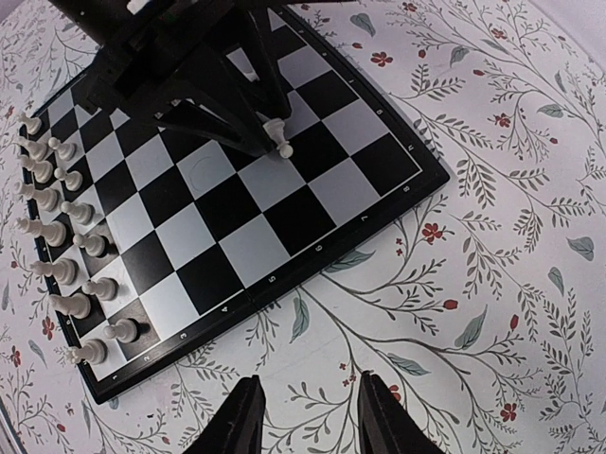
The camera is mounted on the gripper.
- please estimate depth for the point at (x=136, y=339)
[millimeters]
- Estimated at 177 mm.
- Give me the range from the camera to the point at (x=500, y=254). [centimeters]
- I'd estimate 18.8 cm.
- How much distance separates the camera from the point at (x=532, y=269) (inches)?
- Roughly 7.2 in from the viewpoint.
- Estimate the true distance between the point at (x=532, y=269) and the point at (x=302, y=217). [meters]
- My estimate is 0.162 m.
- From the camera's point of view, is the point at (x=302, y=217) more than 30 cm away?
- No.
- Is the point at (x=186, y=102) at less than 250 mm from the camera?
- Yes.
